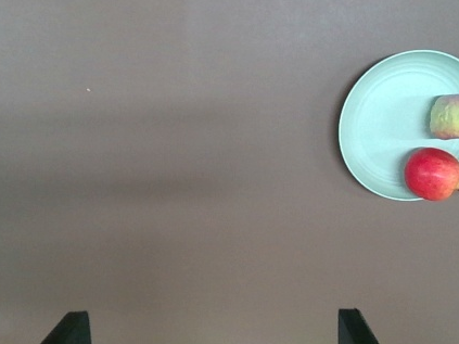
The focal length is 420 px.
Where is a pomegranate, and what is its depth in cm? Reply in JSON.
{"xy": [433, 170], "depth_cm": 59.4}
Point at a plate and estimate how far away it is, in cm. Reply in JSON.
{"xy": [385, 113], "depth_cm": 63.2}
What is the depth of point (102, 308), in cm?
74.0
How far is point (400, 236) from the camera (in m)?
0.685
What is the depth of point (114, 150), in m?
0.663
